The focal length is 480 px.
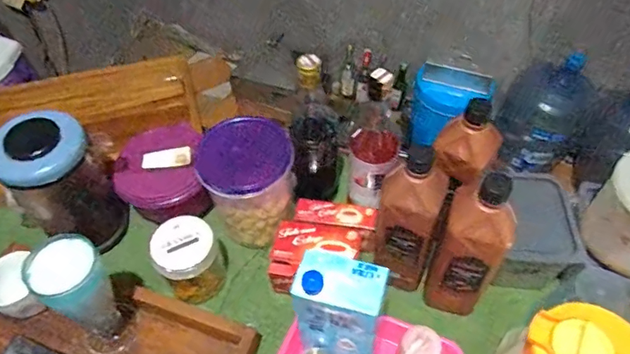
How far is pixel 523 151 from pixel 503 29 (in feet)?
1.376

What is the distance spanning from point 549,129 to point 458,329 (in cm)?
117.9

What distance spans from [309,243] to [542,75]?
1285 mm

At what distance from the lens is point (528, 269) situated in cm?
66.8

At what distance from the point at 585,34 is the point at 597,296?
47.55 inches

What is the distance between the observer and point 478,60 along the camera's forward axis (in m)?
1.705

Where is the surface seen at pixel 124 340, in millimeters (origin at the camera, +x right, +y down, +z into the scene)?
(-263, 226, 664)

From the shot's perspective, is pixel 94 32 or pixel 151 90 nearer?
pixel 151 90

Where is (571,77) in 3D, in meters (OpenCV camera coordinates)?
(0.830, -0.322, 1.555)

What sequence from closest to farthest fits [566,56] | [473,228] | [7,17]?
[473,228]
[566,56]
[7,17]

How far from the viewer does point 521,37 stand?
158.6 centimetres

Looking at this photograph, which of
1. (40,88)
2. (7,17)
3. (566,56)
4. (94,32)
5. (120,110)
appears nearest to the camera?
(40,88)

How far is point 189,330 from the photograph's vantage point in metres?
0.663

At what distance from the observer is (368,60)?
6.101 feet

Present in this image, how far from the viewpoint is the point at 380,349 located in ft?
2.136

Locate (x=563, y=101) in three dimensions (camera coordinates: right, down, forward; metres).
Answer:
(0.813, -0.248, 1.575)

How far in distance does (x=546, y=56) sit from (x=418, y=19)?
448 mm

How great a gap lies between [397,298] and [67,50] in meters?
1.991

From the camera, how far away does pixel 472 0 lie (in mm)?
1637

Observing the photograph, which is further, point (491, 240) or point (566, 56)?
point (566, 56)

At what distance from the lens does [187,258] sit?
0.652 meters

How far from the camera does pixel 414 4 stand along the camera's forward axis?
1717 millimetres

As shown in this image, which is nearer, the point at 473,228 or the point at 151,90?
the point at 473,228
